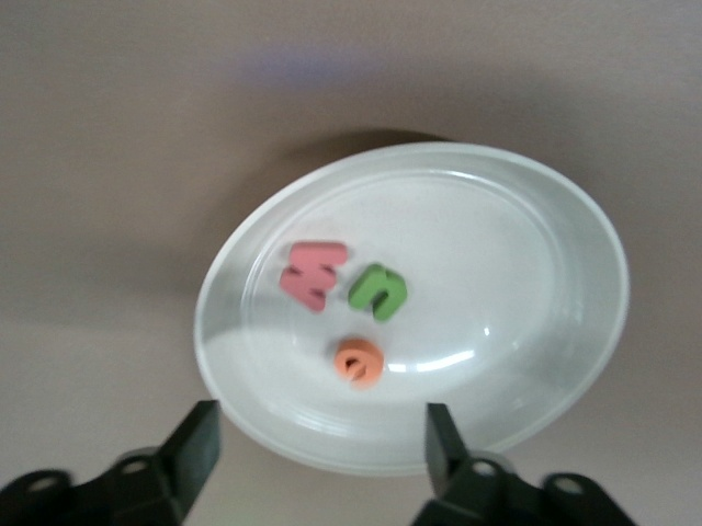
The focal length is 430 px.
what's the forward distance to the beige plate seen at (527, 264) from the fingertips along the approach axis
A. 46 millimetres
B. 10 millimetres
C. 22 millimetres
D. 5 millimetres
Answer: A.
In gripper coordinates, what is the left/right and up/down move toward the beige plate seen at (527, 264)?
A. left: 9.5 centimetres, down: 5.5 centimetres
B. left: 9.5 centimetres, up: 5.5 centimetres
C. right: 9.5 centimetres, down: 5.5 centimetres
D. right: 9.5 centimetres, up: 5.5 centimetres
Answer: D.
